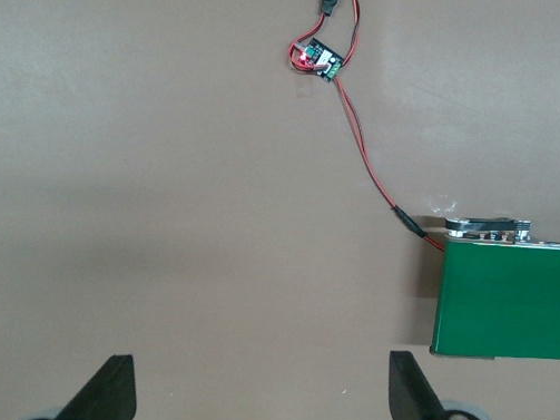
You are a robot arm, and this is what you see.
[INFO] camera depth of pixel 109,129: 56 centimeters
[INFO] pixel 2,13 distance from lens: 53 centimeters
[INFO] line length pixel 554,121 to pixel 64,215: 67 centimeters
